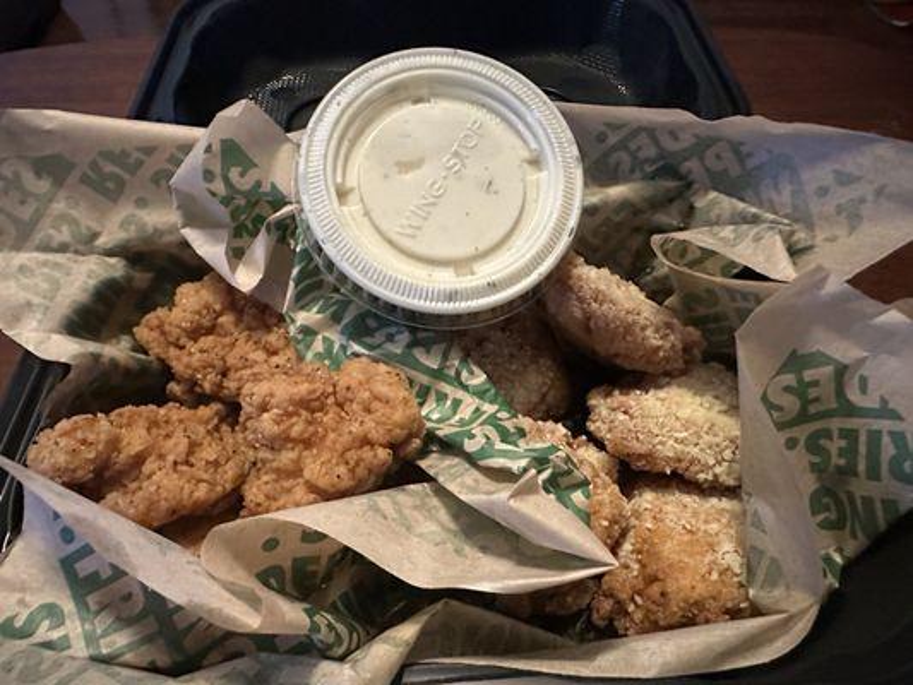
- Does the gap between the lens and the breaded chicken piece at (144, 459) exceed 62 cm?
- no
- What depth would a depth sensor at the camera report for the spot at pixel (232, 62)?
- Its depth is about 42.5 cm.
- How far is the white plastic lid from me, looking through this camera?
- About 35.0 cm.
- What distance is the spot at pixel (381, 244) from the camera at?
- The depth is 34.6 cm.
